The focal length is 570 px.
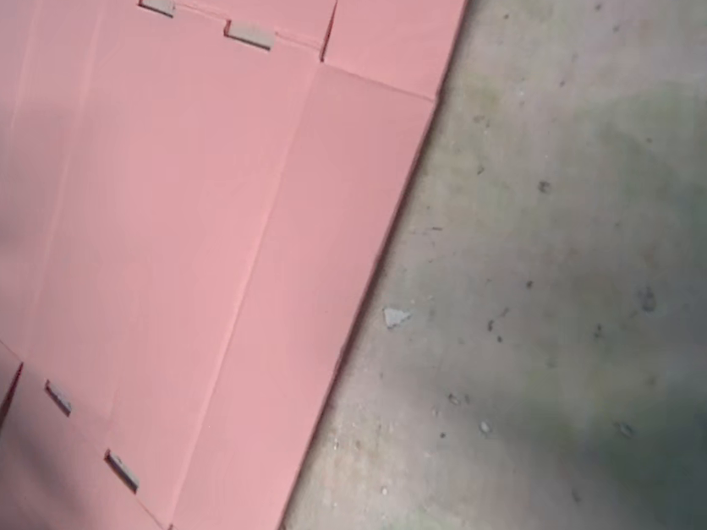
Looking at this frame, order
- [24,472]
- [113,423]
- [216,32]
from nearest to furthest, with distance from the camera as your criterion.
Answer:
[216,32]
[113,423]
[24,472]

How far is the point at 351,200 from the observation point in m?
0.149

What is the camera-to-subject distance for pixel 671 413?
11.6 cm

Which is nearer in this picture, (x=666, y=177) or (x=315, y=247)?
(x=666, y=177)

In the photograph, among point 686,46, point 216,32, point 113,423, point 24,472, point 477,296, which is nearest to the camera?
point 686,46

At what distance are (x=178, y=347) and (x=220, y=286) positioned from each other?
2.7 cm

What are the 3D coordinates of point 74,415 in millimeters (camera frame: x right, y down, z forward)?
(-107, 54, 211)

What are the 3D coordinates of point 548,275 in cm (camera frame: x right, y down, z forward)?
(4.1, 0.2, 12.7)

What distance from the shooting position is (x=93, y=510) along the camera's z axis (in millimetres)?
206

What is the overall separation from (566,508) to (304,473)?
6.7 cm

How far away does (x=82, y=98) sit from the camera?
209mm

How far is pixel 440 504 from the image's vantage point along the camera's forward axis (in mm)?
140

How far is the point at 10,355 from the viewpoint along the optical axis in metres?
0.236

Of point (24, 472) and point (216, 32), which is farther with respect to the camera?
point (24, 472)

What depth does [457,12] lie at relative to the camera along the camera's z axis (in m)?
0.135

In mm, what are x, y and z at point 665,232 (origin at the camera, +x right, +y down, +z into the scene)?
(59, -6, 116)

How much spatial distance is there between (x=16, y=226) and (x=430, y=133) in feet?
0.625

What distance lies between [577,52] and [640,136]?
0.068 feet

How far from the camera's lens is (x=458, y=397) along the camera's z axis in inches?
5.39

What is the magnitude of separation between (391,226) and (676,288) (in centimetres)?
6.1

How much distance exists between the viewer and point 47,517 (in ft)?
0.726

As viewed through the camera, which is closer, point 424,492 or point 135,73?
point 424,492

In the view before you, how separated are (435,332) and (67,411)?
15.6 cm
